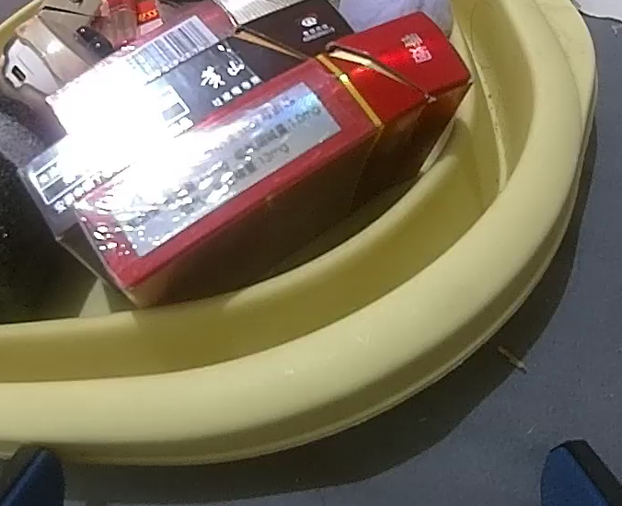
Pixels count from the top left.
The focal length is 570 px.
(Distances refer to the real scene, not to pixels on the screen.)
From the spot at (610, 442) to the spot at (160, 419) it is 9 cm.
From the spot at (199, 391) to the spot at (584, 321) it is 9 cm.
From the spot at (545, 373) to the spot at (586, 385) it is 1 cm.
